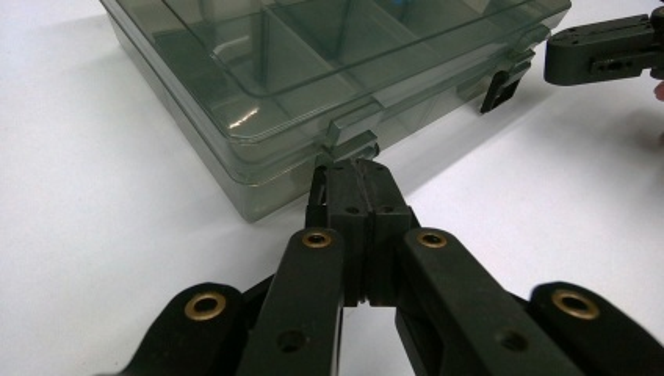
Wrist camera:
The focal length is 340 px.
Depth estimate for the spot at [127, 224], please. Tell me briefly.
Answer:
Roughly 12.2 centimetres.
the depth at the spot at [21, 317]? Tell me briefly.
Answer:
About 10.1 centimetres.
What is the distance between the camera and the spot at [428, 350]? Tell me briefly.
Answer:
Somewhere near 6.9 centimetres.
By what amount is the spot at [149, 119] deeper than the spot at [254, 251]? Tell me briefly.
Answer:
Around 2.4 centimetres deeper.
Who is nearer to the camera, the spot at [326, 127] or the spot at [126, 105]? Answer in a sentence.
Answer:
The spot at [326, 127] is in front.
Report the point-to-point distance between the spot at [428, 350] and the spot at [127, 224]. Answer in a sentence.
Answer:
I get 10.9 centimetres.
If you stretched a string from the spot at [326, 127] straight to the spot at [126, 105], how long would it be? Tell me briefly.
Answer:
Roughly 10.2 centimetres in a straight line.
